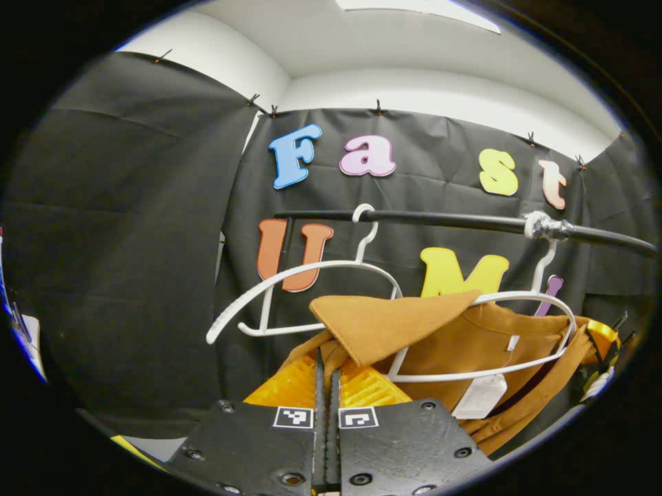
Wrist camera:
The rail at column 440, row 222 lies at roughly 0.212 m from the camera.
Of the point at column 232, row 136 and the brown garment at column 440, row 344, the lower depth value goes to the brown garment at column 440, row 344.
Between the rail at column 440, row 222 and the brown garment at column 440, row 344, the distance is 0.139 m.
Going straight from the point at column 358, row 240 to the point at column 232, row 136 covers 0.741 m.
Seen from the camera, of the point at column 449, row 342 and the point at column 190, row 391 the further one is the point at column 190, row 391.
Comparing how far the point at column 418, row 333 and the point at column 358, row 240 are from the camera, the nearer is the point at column 418, row 333.
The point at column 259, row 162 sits 0.851 m from the camera.
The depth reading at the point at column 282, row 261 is 0.409 m.
